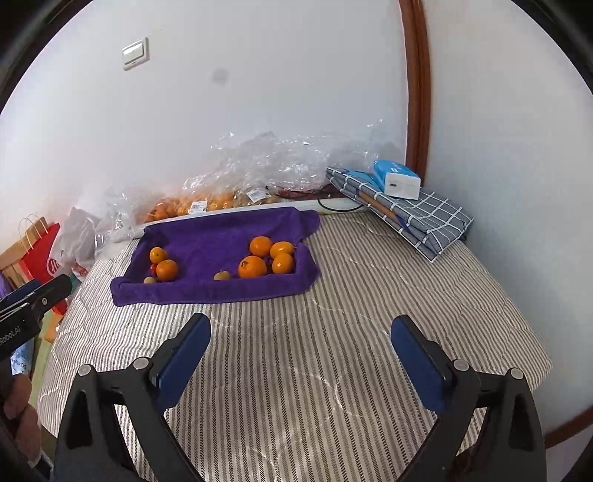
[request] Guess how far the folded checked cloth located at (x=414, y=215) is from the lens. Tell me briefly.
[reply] That's 15.0 inches.
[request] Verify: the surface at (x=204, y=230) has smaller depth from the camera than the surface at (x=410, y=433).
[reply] No.
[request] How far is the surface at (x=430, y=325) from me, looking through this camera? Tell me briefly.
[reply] It's about 10.3 inches away.
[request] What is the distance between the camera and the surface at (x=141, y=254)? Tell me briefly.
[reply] I'd say 15.0 inches.
